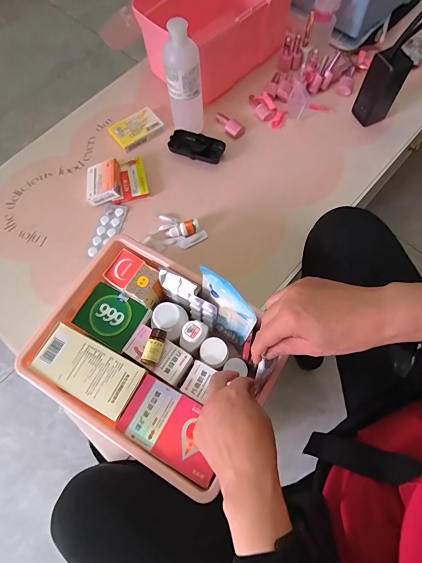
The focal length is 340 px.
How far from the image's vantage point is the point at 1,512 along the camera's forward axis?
0.784 metres

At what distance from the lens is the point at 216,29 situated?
2.874ft

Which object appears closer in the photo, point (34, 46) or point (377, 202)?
point (377, 202)

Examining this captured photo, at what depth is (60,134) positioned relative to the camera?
73.7 centimetres

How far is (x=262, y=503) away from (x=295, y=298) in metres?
0.183

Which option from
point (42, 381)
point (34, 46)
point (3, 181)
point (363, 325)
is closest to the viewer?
point (363, 325)

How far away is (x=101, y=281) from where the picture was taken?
51.0 centimetres

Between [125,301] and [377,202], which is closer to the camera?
[125,301]

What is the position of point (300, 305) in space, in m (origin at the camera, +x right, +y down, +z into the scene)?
(0.083, 0.023, 0.316)

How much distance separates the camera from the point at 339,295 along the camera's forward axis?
319 millimetres

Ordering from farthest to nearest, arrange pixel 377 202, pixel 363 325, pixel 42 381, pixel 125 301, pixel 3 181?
1. pixel 377 202
2. pixel 3 181
3. pixel 125 301
4. pixel 42 381
5. pixel 363 325

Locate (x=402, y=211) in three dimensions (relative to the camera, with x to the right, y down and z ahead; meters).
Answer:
(0.546, -0.199, 0.974)

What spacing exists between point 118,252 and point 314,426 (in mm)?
631

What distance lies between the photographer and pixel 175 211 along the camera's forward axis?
650 millimetres

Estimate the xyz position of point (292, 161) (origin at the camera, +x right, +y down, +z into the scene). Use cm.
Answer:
(16.3, -23.8, 68.0)

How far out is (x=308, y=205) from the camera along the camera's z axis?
64.8cm

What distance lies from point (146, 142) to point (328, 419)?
752 millimetres

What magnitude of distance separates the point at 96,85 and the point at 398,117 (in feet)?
3.643

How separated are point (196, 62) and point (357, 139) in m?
0.349

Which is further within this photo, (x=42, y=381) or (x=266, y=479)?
(x=42, y=381)

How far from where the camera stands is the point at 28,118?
126.0 centimetres

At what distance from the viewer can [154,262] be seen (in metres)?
0.512

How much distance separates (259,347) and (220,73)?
28.33 inches
